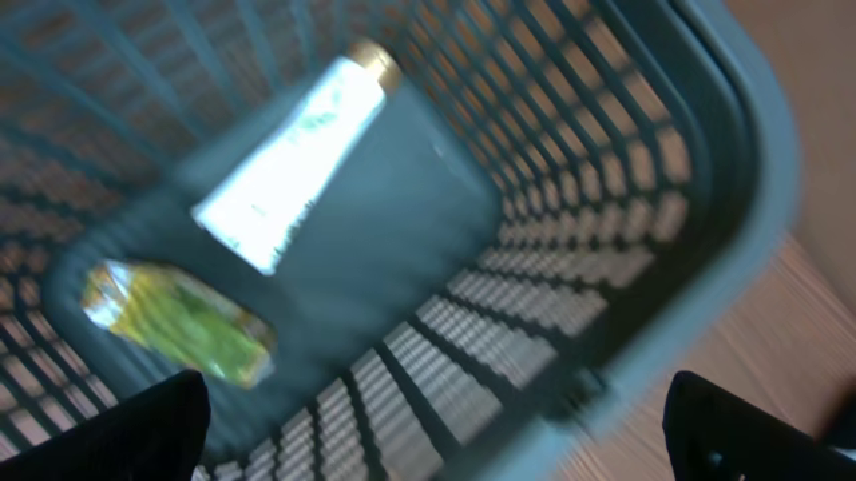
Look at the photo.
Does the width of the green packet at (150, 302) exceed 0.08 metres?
No
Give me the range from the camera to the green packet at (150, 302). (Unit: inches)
12.3 inches
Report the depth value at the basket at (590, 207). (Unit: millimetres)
295 millimetres
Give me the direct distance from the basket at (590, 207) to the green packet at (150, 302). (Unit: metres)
0.320 metres
